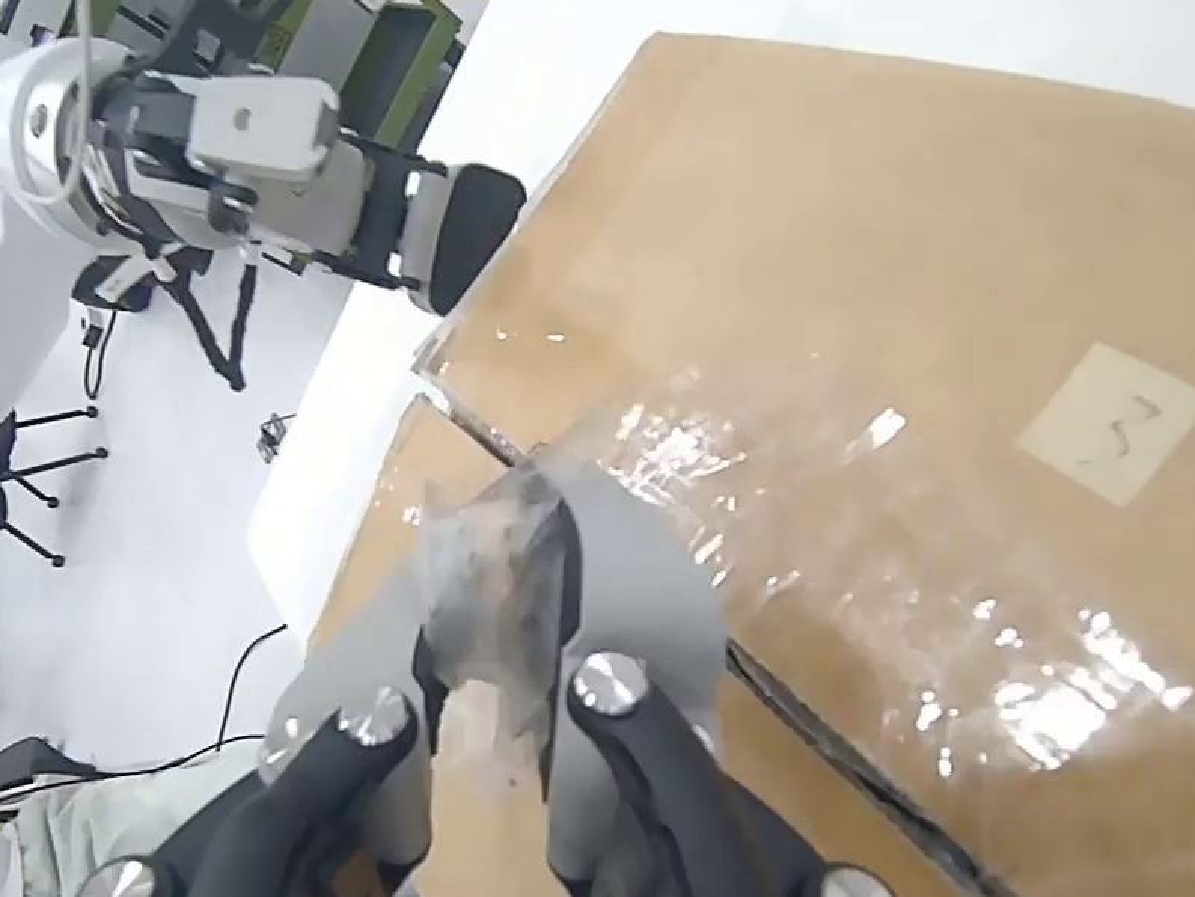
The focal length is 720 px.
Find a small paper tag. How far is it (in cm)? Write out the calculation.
Pixel: (1114, 424)
Opposite edges: (1069, 478), (1156, 368)
Size in pixels = sqrt((1156 - 1069)**2 + (478 - 368)**2) = 140 px
True size ~ 2.1 cm
Distance = focal length * true size / size in pixels = 720 * 2.1 / 140 = 10.8 cm
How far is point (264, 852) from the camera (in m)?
0.07
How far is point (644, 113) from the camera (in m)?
0.19
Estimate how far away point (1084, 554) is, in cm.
10.5
